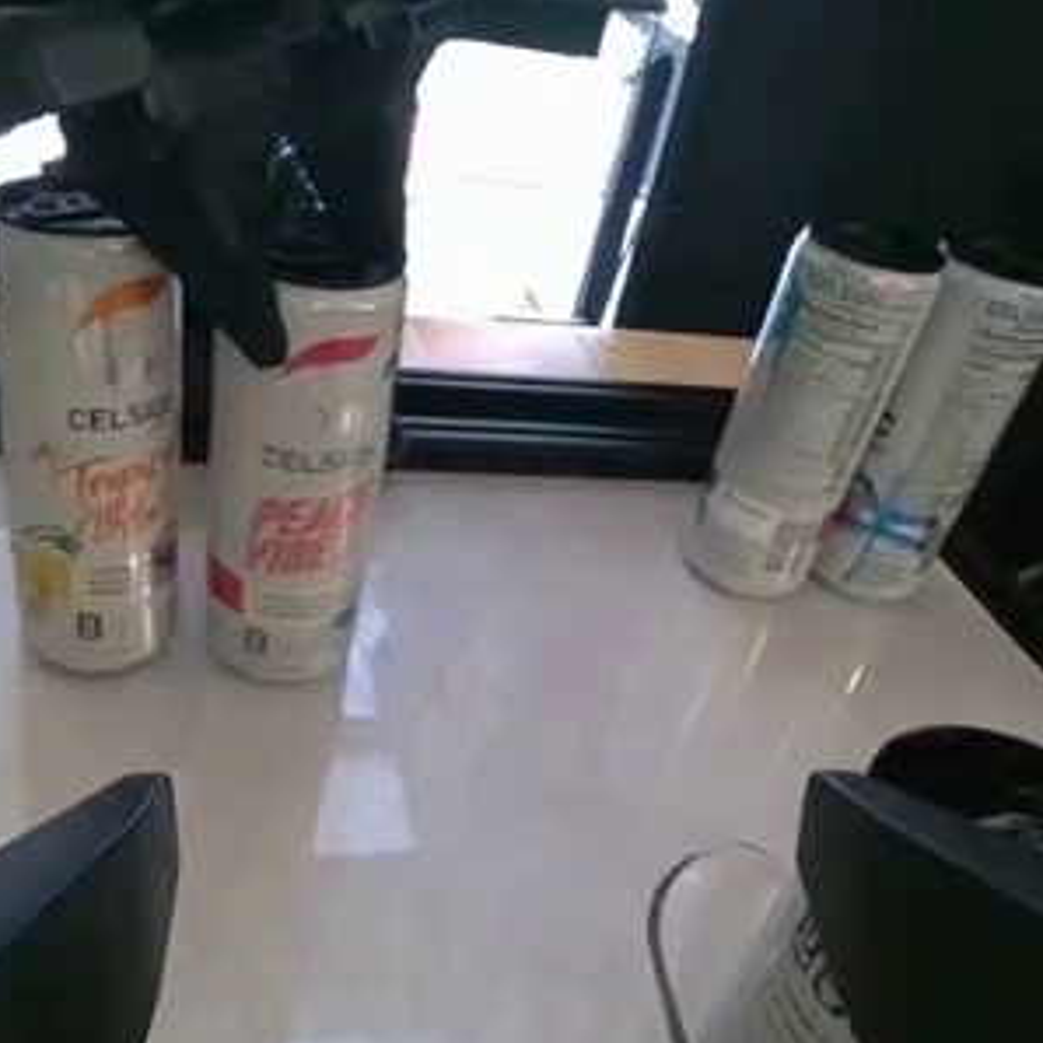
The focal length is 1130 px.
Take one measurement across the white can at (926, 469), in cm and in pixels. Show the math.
True span ≈ 15.9 cm
Opposite edges: (870, 601), (1020, 254)
Span in the image = √((1020 - 870)² + (601 - 254)²) = 378 px
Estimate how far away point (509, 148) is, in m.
2.66
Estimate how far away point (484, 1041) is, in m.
0.32
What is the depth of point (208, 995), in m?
0.32
